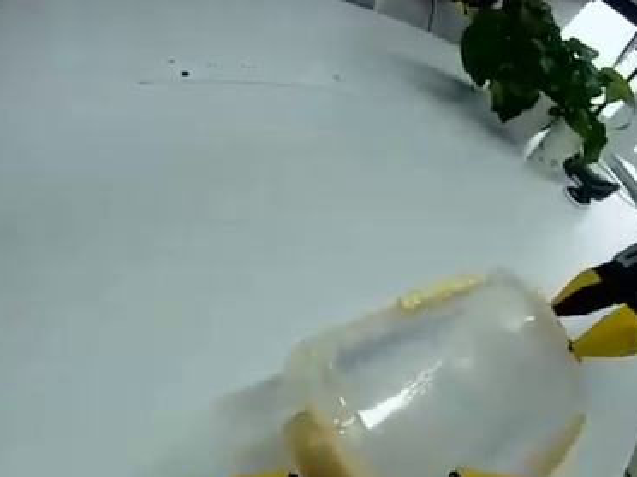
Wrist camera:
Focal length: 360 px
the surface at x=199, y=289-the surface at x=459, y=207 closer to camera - The surface at x=199, y=289
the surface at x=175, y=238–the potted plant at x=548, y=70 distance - 23.7 in
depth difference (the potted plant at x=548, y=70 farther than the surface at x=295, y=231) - 8.6 in
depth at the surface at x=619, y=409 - 10.8 in
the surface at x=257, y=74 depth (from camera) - 15.4 in
